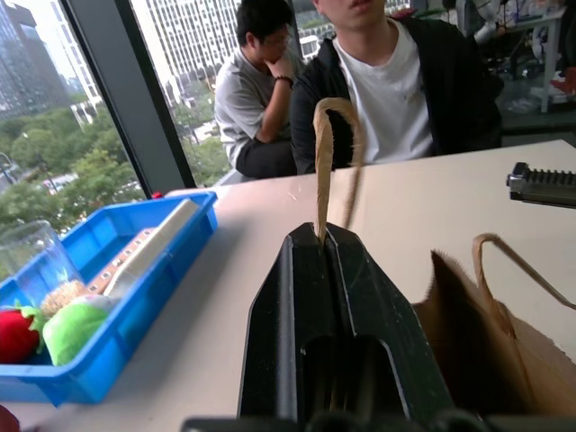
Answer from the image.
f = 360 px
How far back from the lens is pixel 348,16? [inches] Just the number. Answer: 28.8
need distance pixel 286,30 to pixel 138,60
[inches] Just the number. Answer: 17.3
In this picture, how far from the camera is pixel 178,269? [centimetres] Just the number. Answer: 45.0
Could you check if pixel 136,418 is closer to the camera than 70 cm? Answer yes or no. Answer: Yes.
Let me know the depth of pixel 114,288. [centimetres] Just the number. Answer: 37.5
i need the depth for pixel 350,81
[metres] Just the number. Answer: 0.814
